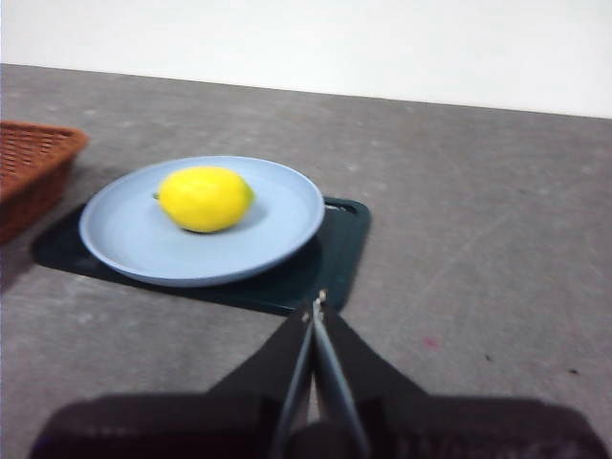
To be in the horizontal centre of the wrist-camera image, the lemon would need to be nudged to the right.
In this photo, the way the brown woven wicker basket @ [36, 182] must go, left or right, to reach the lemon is right.
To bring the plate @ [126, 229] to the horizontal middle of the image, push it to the right.
